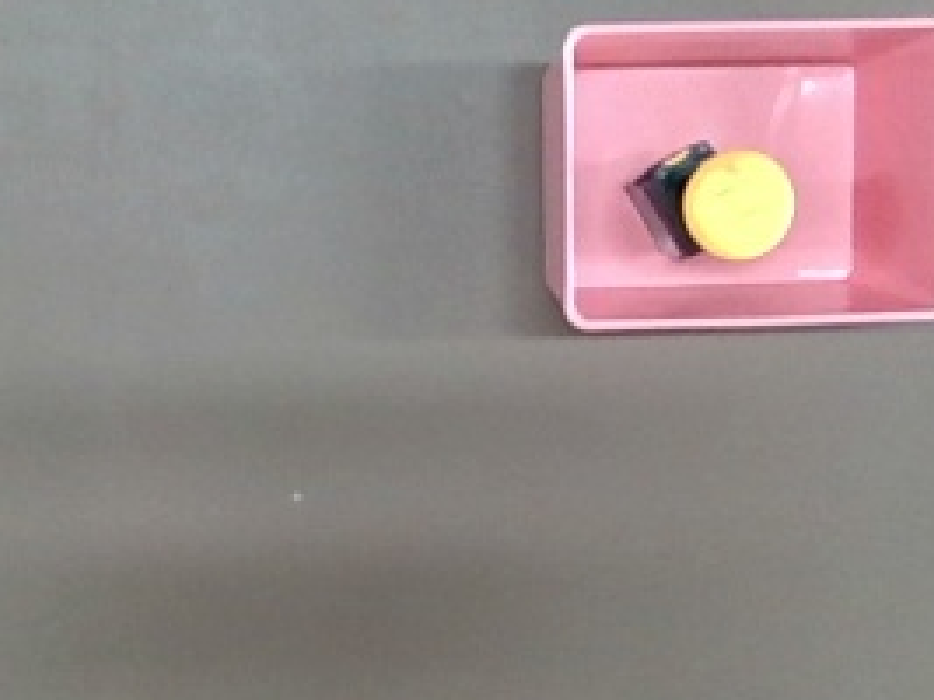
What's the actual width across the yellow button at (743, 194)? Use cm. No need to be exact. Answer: Close to 4 centimetres.
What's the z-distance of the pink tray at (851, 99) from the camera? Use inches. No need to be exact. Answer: Looks like 22 inches.
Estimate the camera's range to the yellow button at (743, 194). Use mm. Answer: It's about 476 millimetres away.
